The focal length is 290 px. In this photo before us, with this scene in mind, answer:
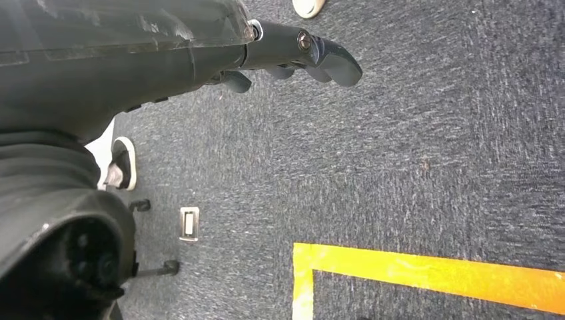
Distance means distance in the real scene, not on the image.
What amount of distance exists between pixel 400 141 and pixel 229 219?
55.1 cm

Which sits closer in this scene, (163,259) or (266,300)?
(266,300)

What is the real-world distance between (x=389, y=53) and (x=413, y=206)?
0.331 metres

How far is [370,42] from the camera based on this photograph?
655 mm

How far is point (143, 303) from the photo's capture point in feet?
3.770

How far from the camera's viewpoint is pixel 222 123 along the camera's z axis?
97.2cm

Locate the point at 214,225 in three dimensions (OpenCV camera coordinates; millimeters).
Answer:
(-222, 220, 928)

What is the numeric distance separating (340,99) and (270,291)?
519 mm

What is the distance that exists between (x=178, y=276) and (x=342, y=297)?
2.139 ft

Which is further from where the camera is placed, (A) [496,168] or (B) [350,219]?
(B) [350,219]

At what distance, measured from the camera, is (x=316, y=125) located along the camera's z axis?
2.360 ft

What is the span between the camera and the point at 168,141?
118.6 cm

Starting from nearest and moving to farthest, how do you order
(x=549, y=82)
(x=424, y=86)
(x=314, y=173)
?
(x=549, y=82) → (x=424, y=86) → (x=314, y=173)

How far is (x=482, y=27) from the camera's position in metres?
0.518

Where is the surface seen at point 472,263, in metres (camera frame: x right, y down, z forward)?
(0.318, 0.177, 0.479)

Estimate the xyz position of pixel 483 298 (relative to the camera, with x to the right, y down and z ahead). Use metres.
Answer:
(0.327, 0.229, 0.464)

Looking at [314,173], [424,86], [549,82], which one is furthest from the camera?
[314,173]

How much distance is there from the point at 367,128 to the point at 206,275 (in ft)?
2.239

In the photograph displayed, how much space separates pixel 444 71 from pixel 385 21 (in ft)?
0.614

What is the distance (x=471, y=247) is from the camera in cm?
48.3

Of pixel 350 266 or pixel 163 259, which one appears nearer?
pixel 350 266

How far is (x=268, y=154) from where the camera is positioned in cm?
81.2

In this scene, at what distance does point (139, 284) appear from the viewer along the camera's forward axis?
1.187m
